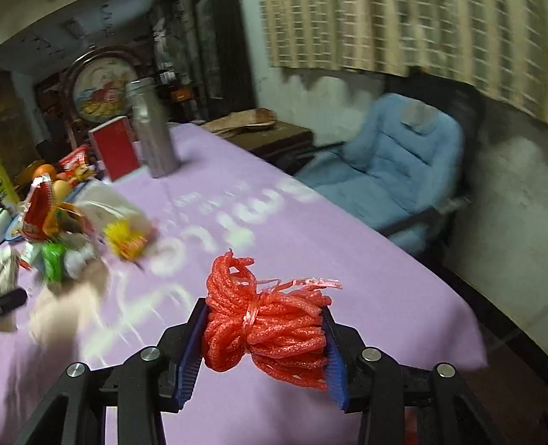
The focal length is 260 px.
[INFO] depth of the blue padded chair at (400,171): 75.3 cm
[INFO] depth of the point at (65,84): 45.6 cm
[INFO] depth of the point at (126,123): 52.4 cm
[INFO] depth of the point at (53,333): 20.7 cm
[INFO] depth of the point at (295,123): 155.9 cm
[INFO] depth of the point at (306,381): 9.2 cm
